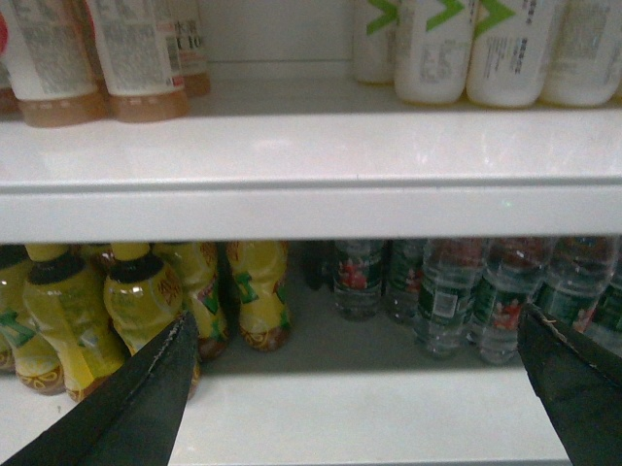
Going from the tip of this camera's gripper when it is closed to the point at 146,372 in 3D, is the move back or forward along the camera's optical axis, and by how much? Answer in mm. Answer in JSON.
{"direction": "back", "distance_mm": 25}

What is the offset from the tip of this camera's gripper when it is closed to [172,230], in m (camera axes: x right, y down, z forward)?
(-0.093, -0.030, 0.125)

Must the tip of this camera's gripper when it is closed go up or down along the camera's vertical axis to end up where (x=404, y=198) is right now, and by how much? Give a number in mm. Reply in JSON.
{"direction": "up", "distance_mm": 48}

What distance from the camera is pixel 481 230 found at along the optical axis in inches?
8.99

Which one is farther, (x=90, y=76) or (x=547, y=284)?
(x=547, y=284)

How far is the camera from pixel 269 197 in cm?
22.0

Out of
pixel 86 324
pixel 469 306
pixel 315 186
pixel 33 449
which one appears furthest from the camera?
pixel 469 306

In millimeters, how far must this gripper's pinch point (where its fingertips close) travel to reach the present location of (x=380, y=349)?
424

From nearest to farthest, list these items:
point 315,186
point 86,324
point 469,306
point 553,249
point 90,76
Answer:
point 315,186 → point 90,76 → point 86,324 → point 553,249 → point 469,306

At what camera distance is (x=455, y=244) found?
0.401 m

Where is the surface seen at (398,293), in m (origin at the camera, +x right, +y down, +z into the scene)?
(0.106, 0.067, 0.517)

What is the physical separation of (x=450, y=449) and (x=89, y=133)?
0.438 meters

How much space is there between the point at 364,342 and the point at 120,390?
1.519 ft

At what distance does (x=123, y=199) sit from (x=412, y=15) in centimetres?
27.7

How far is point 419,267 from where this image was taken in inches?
18.84

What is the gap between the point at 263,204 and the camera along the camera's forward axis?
0.724 feet

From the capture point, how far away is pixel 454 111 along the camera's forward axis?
34.7 cm

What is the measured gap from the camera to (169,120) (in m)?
0.331

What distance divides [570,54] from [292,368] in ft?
1.393

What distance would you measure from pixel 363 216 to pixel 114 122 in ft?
0.796

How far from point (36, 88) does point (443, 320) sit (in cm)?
44.5

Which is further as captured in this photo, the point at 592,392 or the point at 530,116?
the point at 530,116

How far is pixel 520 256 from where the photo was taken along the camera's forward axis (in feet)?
1.289

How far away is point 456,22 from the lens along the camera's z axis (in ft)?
1.047

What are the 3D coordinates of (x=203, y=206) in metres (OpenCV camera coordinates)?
(-0.065, -0.021, 0.221)

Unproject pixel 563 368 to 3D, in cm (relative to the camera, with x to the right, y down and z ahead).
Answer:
(5.3, 2.7, 8.3)
